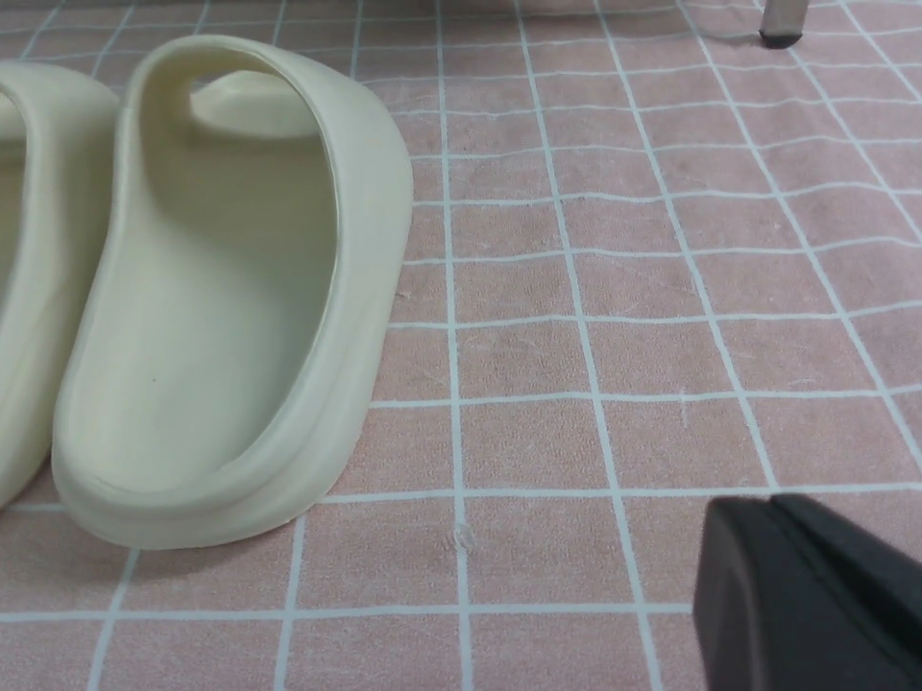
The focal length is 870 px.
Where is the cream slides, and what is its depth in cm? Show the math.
Pixel: (99, 298)
Endpoints: (97, 273), (384, 335)
Span in pixels = sqrt((384 - 97)^2 + (335 - 273)^2) = 294 px
True span: about 9.9 cm
Distance = focal length * true span / span in pixels = 870 * 9.9 / 294 = 29.3 cm
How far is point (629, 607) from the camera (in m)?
0.242
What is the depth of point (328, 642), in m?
0.238
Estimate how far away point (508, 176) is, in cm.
40.1
